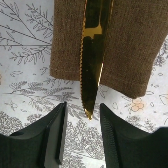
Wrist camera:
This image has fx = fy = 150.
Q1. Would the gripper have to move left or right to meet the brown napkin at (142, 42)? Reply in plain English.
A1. From the hand's current position, the brown napkin at (142, 42) is to the right.

